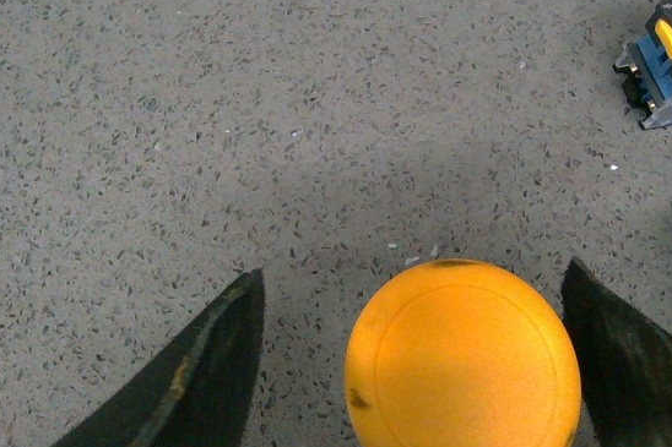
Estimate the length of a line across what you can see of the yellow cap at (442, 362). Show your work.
Physical size ≈ 3.6 cm
Edges: (346, 362), (576, 362)
Apparent size = 576 - 346 = 230 px
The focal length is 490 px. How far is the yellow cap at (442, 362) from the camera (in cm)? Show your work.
Distance from the camera = focal length * physical size / apparent size = 490 * 3.6 / 230 = 7.7 cm
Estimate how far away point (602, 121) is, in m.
0.176
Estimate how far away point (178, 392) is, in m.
0.066
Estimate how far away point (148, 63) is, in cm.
19.3
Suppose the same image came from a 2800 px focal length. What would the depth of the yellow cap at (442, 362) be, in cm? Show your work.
Distance from the camera = focal length * physical size / apparent size = 2800 * 3.6 / 230 = 43.8 cm
